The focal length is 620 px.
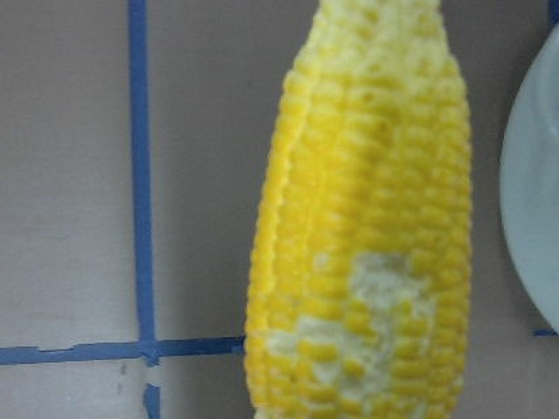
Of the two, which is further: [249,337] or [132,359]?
[132,359]

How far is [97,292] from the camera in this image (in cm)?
36.8

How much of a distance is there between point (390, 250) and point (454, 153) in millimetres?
23

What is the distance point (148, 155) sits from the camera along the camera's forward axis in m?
0.365

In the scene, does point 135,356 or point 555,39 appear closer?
point 555,39

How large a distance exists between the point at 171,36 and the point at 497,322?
0.263m

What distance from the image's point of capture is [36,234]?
1.193 ft

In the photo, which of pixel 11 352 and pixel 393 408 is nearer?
pixel 393 408

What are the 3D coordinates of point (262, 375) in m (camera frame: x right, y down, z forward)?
(-0.003, 0.034, 0.125)

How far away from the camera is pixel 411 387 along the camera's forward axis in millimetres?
121

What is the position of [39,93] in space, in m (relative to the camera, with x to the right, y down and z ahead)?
(-0.135, -0.065, 0.359)

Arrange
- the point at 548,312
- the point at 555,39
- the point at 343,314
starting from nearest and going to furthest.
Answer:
the point at 343,314, the point at 555,39, the point at 548,312

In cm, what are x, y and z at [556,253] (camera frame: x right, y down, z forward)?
(13.7, 2.2, 30.4)

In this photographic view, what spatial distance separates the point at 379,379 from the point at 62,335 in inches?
11.53

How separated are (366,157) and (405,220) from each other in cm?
1.4

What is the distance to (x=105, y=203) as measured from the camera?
365mm

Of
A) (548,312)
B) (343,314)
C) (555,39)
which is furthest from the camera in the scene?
(548,312)

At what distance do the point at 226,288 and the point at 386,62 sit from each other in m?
0.274

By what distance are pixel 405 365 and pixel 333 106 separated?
0.052 meters

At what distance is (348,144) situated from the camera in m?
0.116

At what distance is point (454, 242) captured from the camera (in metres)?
0.122

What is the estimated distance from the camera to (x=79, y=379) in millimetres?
370

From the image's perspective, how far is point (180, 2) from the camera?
36.1cm
